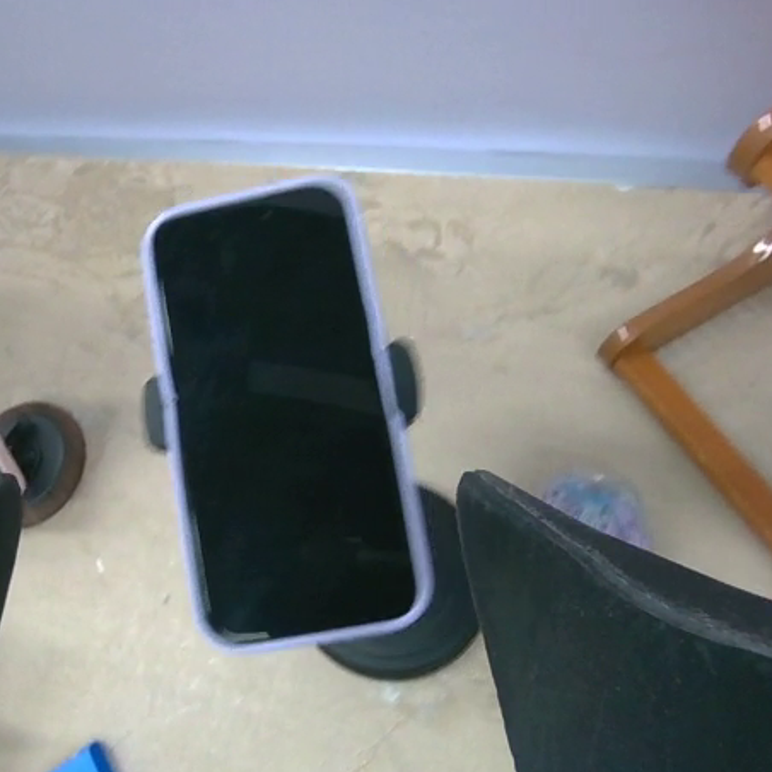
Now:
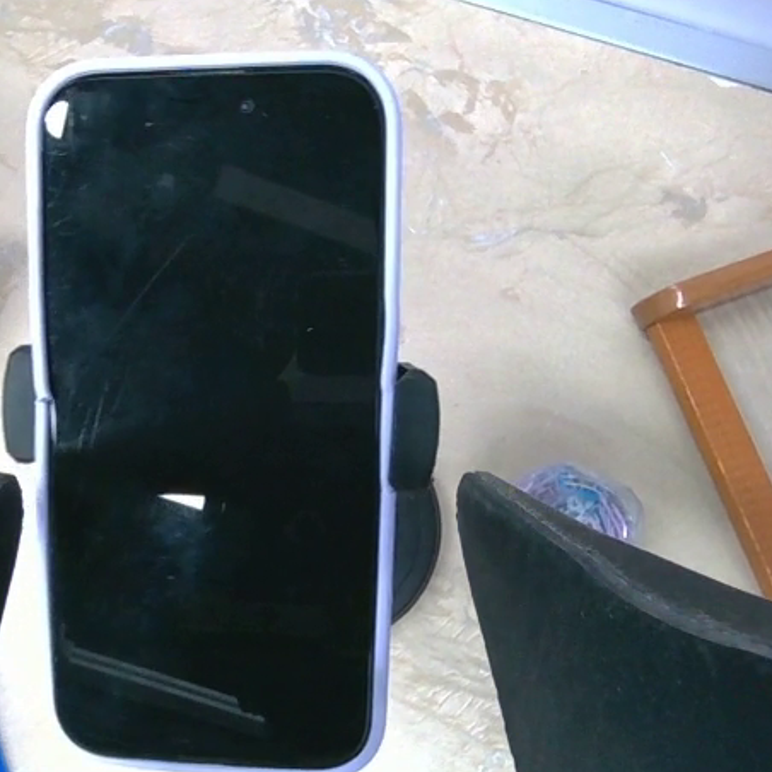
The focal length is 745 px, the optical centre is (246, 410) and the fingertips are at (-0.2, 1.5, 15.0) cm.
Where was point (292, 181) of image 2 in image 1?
[301, 247]
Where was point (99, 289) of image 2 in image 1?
[197, 331]
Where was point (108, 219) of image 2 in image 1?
[196, 288]
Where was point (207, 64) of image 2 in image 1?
[238, 197]
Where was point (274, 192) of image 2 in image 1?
[291, 255]
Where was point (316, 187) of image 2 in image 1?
[315, 244]
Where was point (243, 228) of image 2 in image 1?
[278, 275]
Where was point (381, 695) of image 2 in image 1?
[423, 578]
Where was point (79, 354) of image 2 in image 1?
[189, 378]
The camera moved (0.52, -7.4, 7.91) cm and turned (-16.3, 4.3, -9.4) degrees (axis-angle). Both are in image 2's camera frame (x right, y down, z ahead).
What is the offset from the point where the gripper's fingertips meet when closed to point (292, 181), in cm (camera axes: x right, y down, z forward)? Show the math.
Same point in image 1: (301, 247)
Lens distortion: small
With the camera's turn undone = (301, 247) rotated by (16.3, -4.3, 9.4) degrees = (295, 14)
Shift in y = 14 - 181 = -167 px
Pixels from centre = 14 - 410 = -396 px
Depth = (focal length · move down - pixels from centre · move ahead) / shift = (745 · (-7.4) - (-396) · 7.91) / (-167) = (-5513 - (-3132.36)) / (-167) = -2380.64 / (-167) = 14.3 cm
Right of the camera = (x - centre x) · depth / focal length = (292 - 246) · 14.3 / 745 = 0.9 cm
Down from the camera = (y - centre y) · depth / focal length = (181 - 410) · 14.3 / 745 = -4.4 cm
From the fingertips = (right, down, depth) - fingertips = (0.9, -4.4, 14.3) - (-0.2, 1.5, 15.0) = (1.1, -5.9, -0.7) cm
Would closing now pinch that exact spot? no
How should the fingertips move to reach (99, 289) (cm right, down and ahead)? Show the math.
Same point in image 1: (197, 331)
Lens distortion: small
With the camera's turn undone = (197, 331) rotated by (16.3, -4.3, 9.4) degrees = (168, 90)
Shift in y = 90 - 289 = -199 px
Pixels from centre = 90 - 410 = -320 px
Depth = (focal length · move down - pixels from centre · move ahead) / shift = (745 · (-7.4) - (-320) · 7.91) / (-199) = (-5513 - (-2531.2)) / (-199) = -2981.8 / (-199) = 15.0 cm
Right of the camera = (x - centre x) · depth / focal length = (99 - 246) · 15.0 / 745 = -3.0 cm
Down from the camera = (y - centre y) · depth / focal length = (289 - 410) · 15.0 / 745 = -2.4 cm
From the fingertips = (right, down, depth) - fingertips = (-3.0, -2.4, 15.0) - (-0.2, 1.5, 15.0) = (-2.8, -3.9, 0.0) cm
Would closing now pinch that exact spot? no
